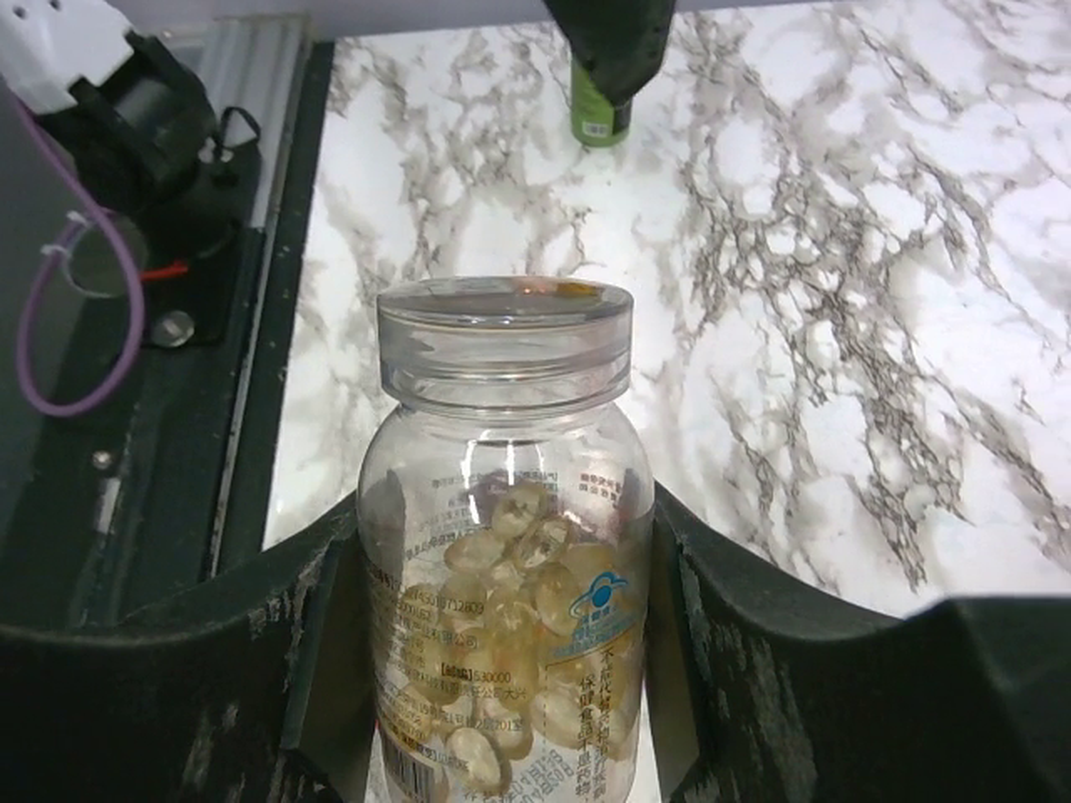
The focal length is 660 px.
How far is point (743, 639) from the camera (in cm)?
6.7
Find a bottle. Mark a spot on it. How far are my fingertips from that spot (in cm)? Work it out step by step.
Where the fingertips would meet: at (513, 492), depth ≈ 14.9 cm
Bottle: at (507, 489), depth ≈ 9.2 cm
Ahead = object depth - fingertip depth = 9.2 - 14.9 = -5.7 cm
Right of the fingertips ≈ 0.2 cm
Down from the fingertips ≈ -0.8 cm
Straight-line distance = √(ahead² + right² + down²) = √((-5.7)² + 0.2² + (-0.8)²) = 5.8 cm
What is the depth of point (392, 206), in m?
0.520
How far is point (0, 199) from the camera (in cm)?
53.5
